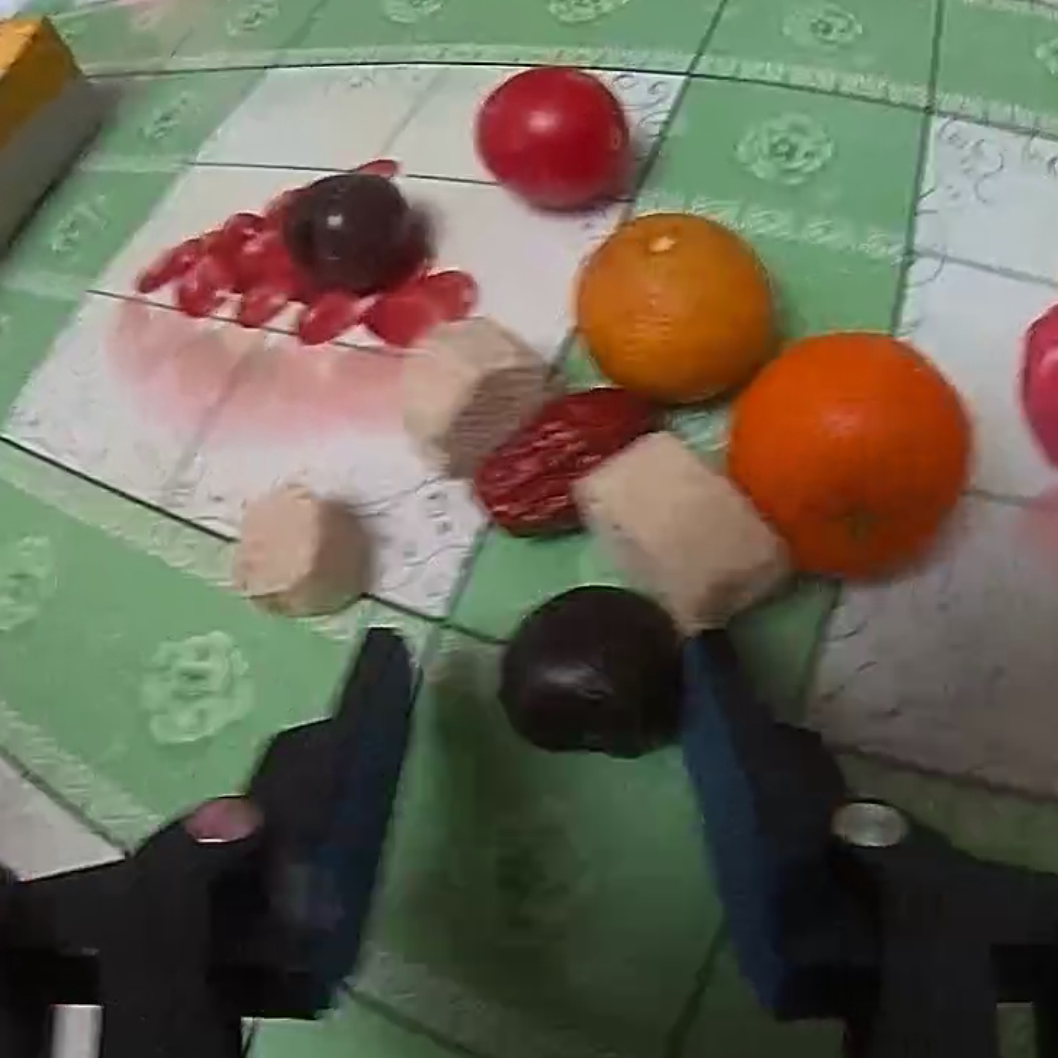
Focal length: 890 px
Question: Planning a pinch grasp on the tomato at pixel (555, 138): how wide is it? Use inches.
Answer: around 1.2 in

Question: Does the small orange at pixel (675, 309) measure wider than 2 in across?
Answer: no

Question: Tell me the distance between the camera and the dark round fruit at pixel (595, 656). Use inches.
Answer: around 4.5 in

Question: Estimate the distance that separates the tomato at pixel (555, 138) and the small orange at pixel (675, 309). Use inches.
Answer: around 2.1 in

